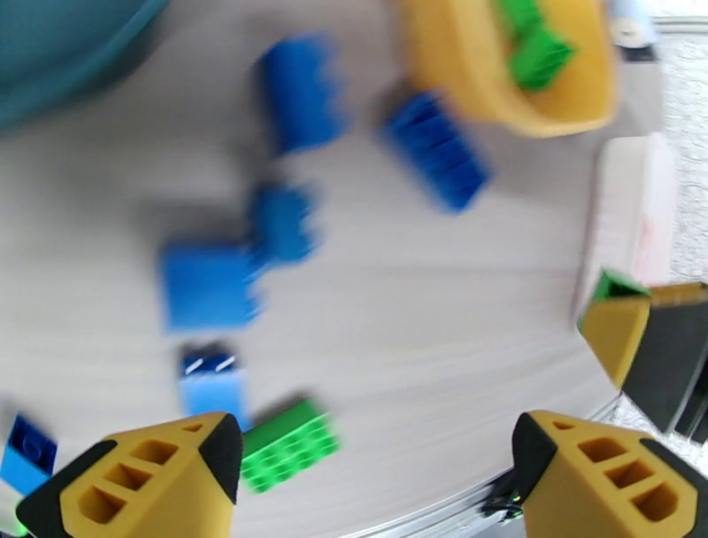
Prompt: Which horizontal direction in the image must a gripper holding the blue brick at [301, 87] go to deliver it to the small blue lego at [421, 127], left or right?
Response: Right.

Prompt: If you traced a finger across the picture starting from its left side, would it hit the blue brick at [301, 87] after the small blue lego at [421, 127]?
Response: No.

